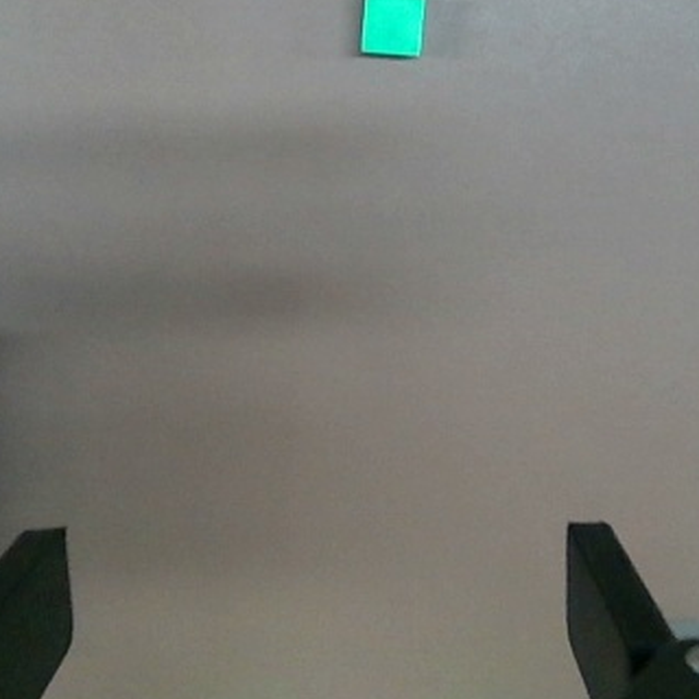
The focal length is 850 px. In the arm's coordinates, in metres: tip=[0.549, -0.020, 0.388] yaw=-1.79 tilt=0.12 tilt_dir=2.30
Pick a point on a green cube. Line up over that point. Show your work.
Green cube: pixel (396, 25)
Going straight down, the gripper lands at: (394, 195)
Error right in the picture ≈ 0.003 m
Error up in the picture ≈ 0.106 m
Picture right, in the arm's axes = (cos(yaw), sin(yaw)) = (cos(-1.79), sin(-1.79)) = (-0.217, -0.976)
Picture up, in the arm's axes = (-sin(yaw), cos(yaw)) = (0.976, -0.217)
Move = error right · picture right + error up · picture up = 0.003 · (-0.217, -0.976) + 0.106 · (0.976, -0.217) = (0.103, -0.026) m
Goal = tip + move = (0.549, -0.020) + (0.103, -0.026) = (0.652, -0.046) m
Distance to move = √(0.103² + (-0.026)²) = 0.106 m
Already lined up (within 0.02 m)? 0.106 ≥ 0.02, so no
